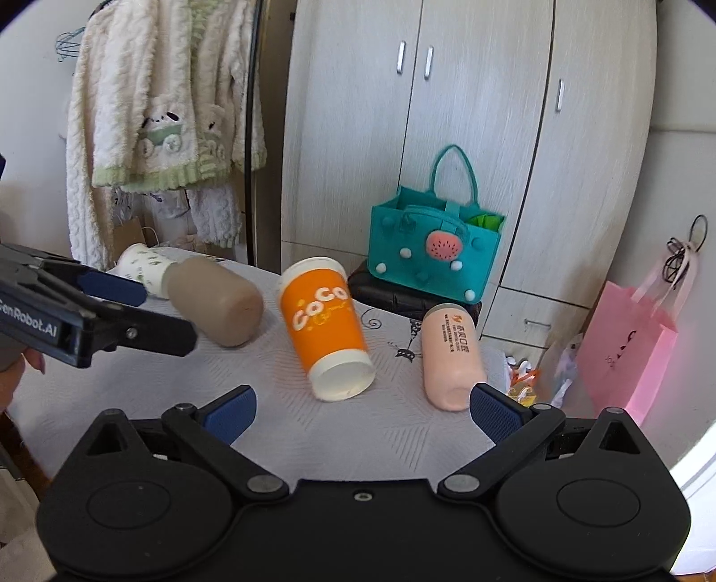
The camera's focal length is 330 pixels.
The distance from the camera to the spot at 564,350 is 93.1 centimeters.
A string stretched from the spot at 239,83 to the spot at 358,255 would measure 64.0 centimeters.
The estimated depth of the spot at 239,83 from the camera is 72.6 centimeters.
